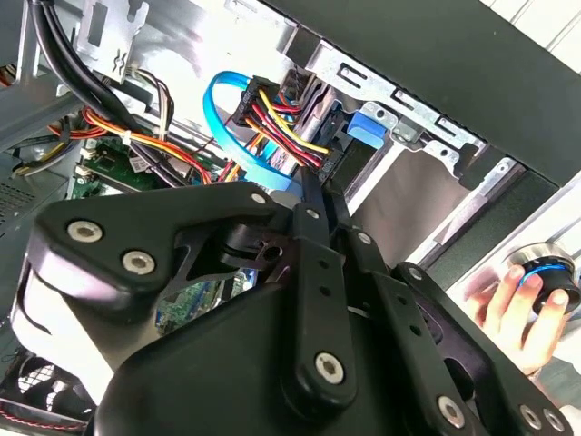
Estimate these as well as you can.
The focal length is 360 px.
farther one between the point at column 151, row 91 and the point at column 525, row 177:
point at column 151, row 91
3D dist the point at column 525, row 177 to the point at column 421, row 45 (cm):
7.4
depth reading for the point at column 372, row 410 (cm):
6.9
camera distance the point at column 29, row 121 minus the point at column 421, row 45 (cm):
9.7
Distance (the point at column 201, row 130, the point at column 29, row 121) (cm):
13.5
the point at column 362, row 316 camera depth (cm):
9.5
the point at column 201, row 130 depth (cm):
32.7
